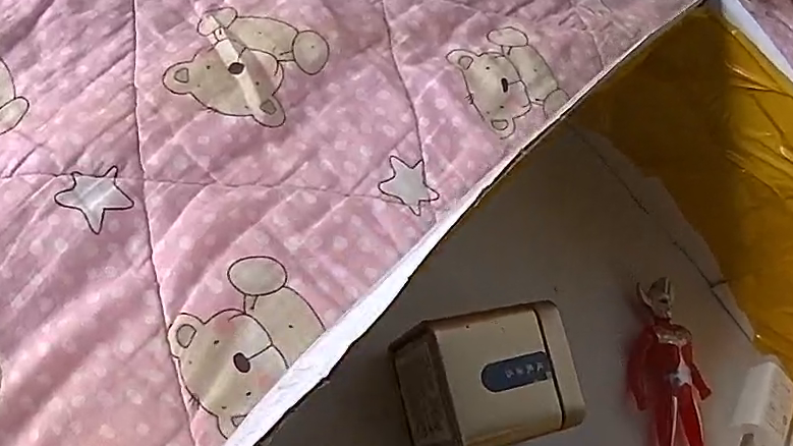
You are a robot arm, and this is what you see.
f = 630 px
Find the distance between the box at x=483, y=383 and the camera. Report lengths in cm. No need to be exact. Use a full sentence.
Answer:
Looking through the camera, the box at x=483, y=383 is about 20 centimeters away.
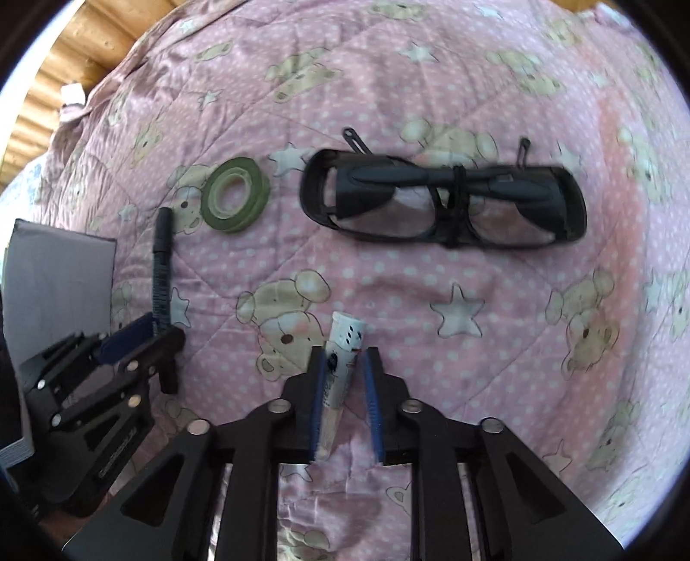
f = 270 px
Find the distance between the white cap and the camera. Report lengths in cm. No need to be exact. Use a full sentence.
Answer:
Looking through the camera, the white cap is about 12 centimeters away.
